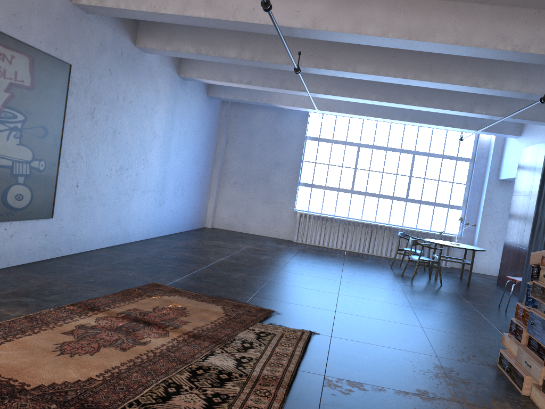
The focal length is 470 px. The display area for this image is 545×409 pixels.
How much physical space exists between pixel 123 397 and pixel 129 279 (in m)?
3.33

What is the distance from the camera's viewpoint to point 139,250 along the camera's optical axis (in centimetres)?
829

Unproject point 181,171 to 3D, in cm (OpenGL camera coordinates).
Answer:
(-260, 102, -1101)

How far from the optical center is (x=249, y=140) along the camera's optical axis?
13.5m

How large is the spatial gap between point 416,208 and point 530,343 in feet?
29.0

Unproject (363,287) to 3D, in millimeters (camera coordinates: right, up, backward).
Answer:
(1205, -1234, -8028)

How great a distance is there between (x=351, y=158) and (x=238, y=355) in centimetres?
988

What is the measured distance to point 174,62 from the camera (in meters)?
9.71

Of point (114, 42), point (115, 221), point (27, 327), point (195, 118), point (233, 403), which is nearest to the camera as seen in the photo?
point (233, 403)

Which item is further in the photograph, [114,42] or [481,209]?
[481,209]

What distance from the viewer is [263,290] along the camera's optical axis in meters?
6.66

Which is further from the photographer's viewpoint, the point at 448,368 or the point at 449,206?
the point at 449,206

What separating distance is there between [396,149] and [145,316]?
9.90 meters

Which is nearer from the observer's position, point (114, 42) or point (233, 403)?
point (233, 403)

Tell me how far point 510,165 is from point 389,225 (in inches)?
134

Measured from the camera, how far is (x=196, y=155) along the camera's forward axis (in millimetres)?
11834

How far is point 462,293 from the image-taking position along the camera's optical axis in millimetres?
8880

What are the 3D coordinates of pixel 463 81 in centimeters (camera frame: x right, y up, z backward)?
(267, 209, -737)

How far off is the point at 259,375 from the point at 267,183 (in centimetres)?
1006

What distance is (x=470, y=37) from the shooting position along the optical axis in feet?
18.4

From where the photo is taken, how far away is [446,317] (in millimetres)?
6729

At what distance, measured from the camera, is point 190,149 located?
37.3ft

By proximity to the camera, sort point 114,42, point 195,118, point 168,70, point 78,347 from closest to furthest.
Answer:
1. point 78,347
2. point 114,42
3. point 168,70
4. point 195,118
